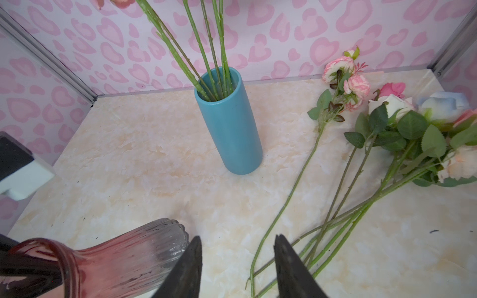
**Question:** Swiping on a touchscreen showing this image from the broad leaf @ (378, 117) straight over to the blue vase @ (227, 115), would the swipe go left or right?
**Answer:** Left.

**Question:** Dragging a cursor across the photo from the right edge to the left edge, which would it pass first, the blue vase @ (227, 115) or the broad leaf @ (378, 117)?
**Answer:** The broad leaf.

